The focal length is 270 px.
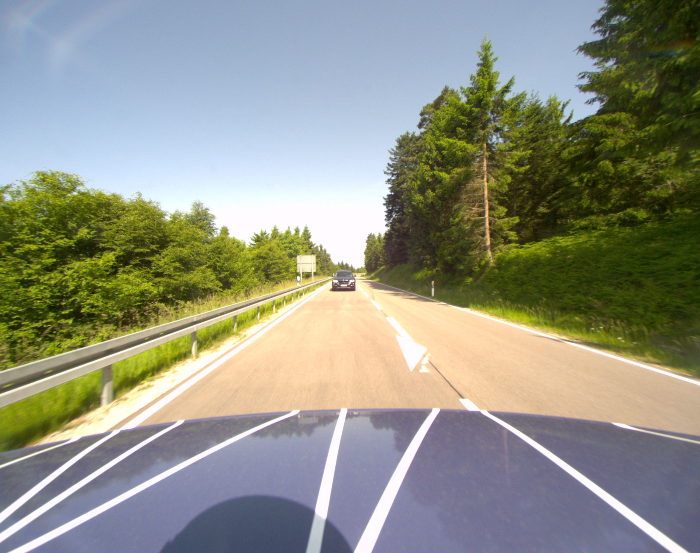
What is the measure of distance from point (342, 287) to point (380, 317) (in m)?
11.9

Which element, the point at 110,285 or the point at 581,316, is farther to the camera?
the point at 110,285

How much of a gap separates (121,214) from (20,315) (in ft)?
16.5

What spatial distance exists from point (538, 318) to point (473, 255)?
26.4 feet

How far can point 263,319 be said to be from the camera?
9770mm

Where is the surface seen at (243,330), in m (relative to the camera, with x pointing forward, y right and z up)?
(7.85, -3.10, -1.57)

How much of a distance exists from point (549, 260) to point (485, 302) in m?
4.21

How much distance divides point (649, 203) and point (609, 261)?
684 centimetres

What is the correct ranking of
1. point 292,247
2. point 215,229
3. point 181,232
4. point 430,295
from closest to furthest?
point 181,232 < point 430,295 < point 215,229 < point 292,247

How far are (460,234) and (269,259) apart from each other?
23810mm

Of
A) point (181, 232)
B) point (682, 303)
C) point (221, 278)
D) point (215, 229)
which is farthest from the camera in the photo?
point (215, 229)

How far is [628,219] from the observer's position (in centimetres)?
1350

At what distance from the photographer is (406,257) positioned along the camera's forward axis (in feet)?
162

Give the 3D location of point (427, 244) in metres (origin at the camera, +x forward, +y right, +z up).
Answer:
(24.64, 6.97, 2.88)

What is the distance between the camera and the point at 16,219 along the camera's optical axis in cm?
949

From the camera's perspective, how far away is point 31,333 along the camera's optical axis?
10421 millimetres

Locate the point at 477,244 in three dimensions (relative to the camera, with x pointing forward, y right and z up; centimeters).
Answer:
(1732, 800, 200)

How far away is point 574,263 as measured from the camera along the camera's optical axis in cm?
1137

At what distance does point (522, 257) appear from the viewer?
15.6 metres

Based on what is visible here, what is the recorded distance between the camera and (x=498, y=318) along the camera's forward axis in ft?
34.2

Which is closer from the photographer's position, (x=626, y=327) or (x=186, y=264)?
(x=626, y=327)

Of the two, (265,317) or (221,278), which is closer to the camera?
(265,317)

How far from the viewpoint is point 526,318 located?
31.8ft
